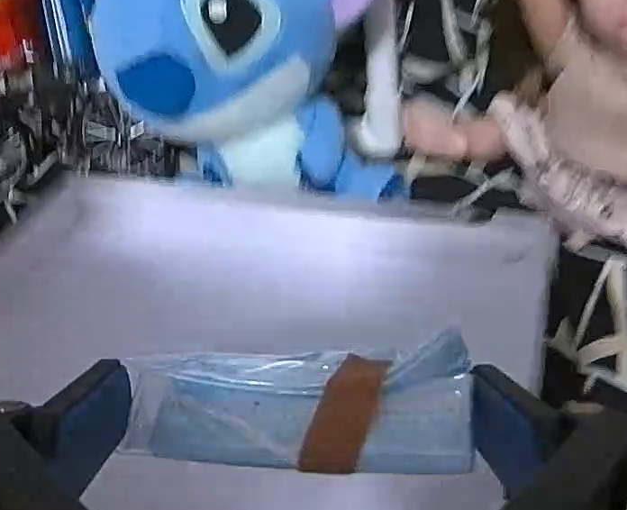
Prompt: Compare the depth of the surface at (549, 163) and the surface at (351, 388). Which is farther?
Response: the surface at (549, 163)

Prompt: What's the distance from my viewpoint to the surface at (558, 4) in centimeters? No need to be exact.
Response: around 31 cm

Prompt: Determine whether the surface at (26, 79) or the surface at (76, 341) is closer to the camera.
Response: the surface at (76, 341)

Prompt: The surface at (233, 349) — depth in centimeters? No need to be exact.
Response: around 32 cm

Prompt: How much distance lies between the surface at (351, 388) and the surface at (26, 79), point to point in centimeters? No need to be exact.
Response: around 41 cm

